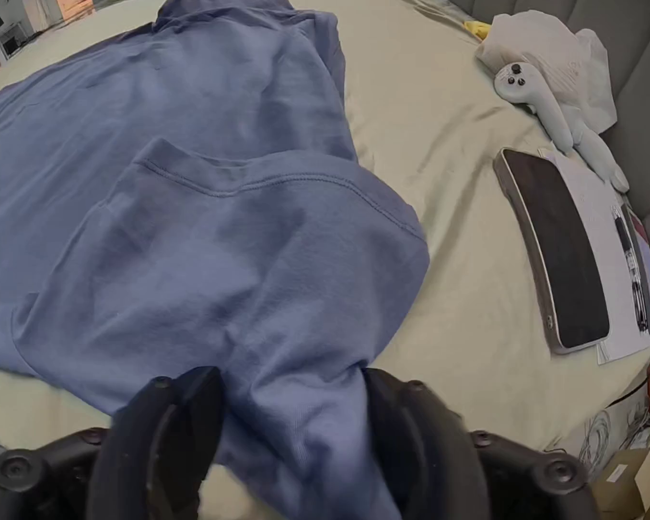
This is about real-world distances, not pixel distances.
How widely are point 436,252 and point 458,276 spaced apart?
1.9 centimetres

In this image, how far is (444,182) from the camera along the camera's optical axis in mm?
169

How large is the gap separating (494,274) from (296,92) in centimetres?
18.9

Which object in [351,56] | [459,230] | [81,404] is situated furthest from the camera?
[351,56]

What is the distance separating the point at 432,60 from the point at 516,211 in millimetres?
223

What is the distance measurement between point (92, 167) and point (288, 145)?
0.152 meters

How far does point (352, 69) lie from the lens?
8.67 inches

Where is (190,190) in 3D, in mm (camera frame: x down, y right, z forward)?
(-41, -78, 143)

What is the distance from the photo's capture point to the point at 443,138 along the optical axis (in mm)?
189

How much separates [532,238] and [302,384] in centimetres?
17.9

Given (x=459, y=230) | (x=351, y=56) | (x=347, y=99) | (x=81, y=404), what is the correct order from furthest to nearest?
(x=351, y=56), (x=347, y=99), (x=459, y=230), (x=81, y=404)

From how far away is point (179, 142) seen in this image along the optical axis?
0.157 m

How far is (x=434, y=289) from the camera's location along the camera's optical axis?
14.2 centimetres

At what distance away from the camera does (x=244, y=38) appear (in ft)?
0.740

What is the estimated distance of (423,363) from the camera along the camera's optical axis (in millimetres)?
125

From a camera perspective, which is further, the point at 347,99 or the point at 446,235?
the point at 347,99

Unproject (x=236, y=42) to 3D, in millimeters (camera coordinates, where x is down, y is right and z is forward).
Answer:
(-236, -89, 222)

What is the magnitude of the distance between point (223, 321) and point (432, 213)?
0.132 meters

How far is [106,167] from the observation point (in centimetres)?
14.7

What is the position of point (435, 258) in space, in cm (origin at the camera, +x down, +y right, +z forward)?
(-0.1, 6.3, 14.8)

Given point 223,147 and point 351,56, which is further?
point 351,56

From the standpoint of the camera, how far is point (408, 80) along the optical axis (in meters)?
0.225

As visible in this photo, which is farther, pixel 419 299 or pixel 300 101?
pixel 300 101
